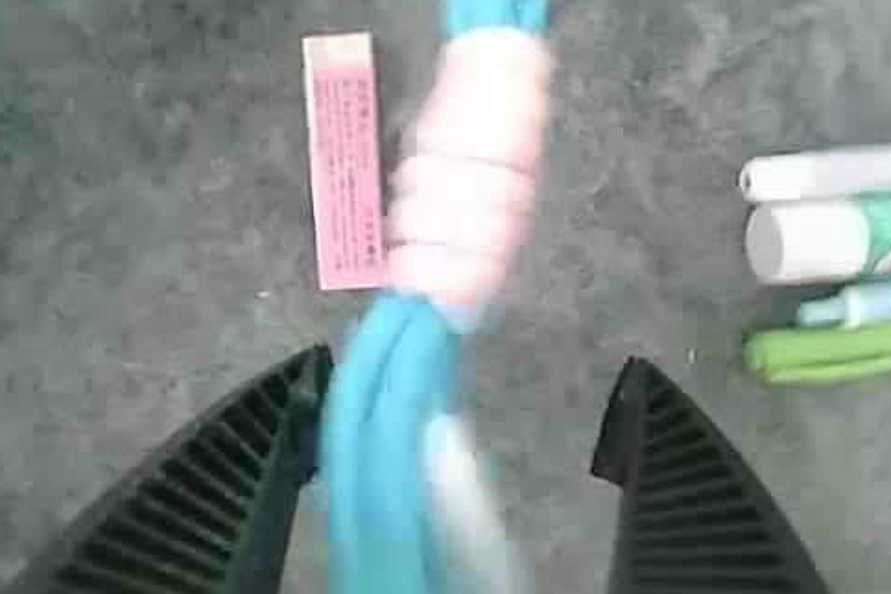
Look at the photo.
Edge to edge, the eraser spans 1.6 cm.
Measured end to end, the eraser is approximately 5.9 cm.
